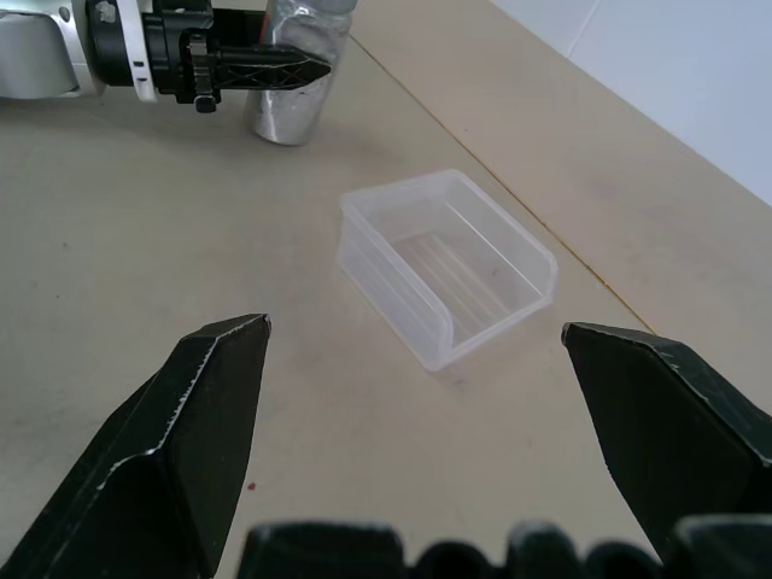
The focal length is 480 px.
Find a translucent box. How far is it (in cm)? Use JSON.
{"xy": [443, 262], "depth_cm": 32.3}
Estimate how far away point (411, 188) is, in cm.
29.3
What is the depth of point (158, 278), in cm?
25.0
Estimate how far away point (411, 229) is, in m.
0.32
